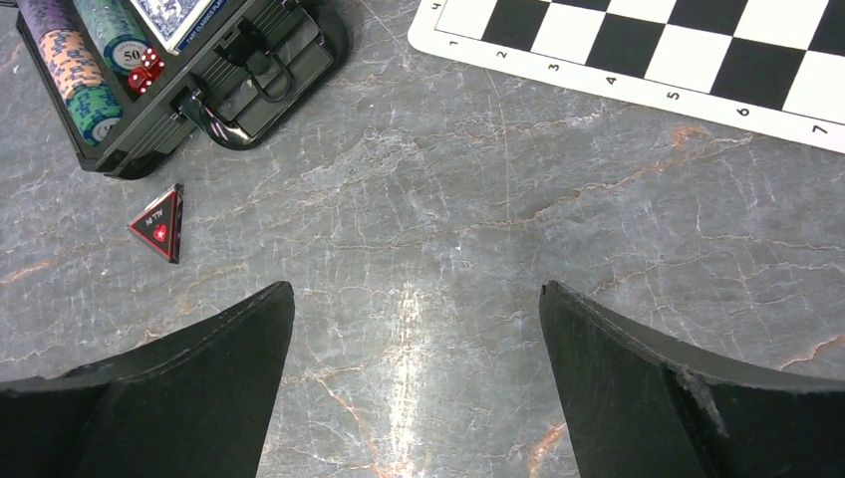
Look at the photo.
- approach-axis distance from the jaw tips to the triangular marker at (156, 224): 16.2 cm
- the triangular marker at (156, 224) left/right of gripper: Left
